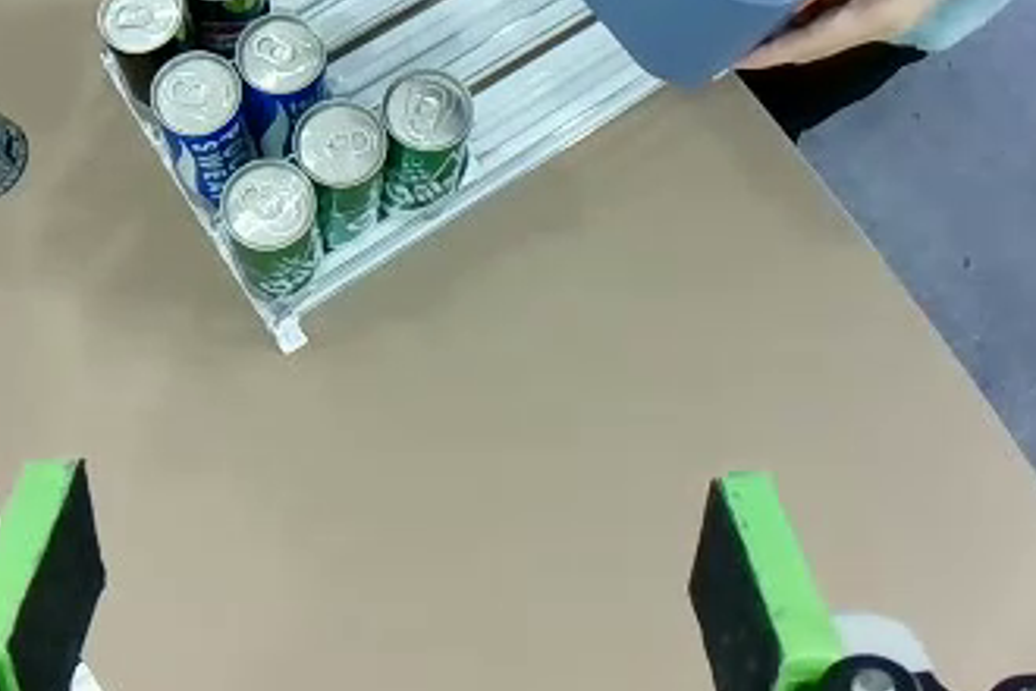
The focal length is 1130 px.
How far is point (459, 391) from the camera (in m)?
0.71
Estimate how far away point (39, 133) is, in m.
0.77
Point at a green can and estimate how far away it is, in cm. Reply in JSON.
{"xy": [268, 199], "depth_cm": 60.8}
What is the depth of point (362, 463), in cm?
69.6
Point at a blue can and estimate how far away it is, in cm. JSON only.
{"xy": [199, 95], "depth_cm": 62.8}
